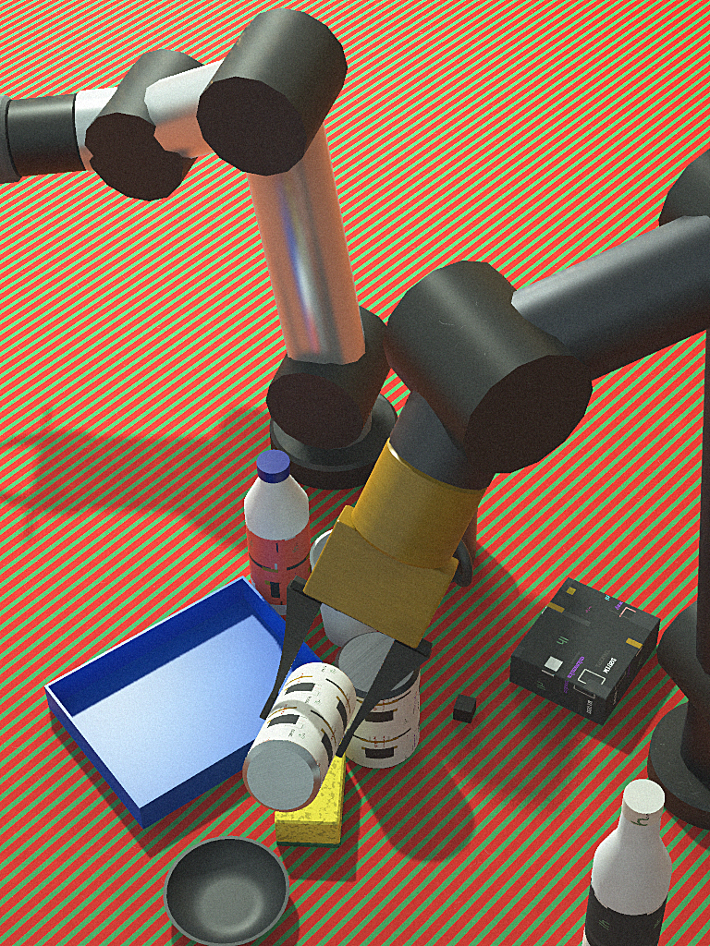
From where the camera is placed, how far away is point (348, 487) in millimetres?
1884

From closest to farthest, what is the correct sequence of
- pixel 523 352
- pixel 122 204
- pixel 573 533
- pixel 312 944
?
1. pixel 523 352
2. pixel 312 944
3. pixel 573 533
4. pixel 122 204

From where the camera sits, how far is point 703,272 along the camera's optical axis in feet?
3.73

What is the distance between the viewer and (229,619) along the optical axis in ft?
5.81

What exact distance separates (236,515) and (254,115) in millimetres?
450

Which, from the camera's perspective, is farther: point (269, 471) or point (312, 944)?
point (269, 471)

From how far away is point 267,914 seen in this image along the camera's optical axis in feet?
5.07

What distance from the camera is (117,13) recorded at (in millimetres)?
2511

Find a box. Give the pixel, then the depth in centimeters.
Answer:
(584, 650), 169.0 centimeters

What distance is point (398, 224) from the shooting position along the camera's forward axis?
2187 mm

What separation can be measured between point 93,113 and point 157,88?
0.244 feet

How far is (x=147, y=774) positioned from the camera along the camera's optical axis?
1.65m

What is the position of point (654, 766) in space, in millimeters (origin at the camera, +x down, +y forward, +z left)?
(255, 1612, -260)

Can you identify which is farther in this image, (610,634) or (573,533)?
(573,533)

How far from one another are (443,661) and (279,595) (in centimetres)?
16.7

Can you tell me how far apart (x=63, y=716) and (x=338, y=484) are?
383 millimetres

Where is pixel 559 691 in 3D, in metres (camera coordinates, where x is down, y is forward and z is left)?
(0.198, 1.683, -0.186)

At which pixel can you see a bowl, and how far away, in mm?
(226, 891), 1566 mm

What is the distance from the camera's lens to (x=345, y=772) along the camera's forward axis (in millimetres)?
1640
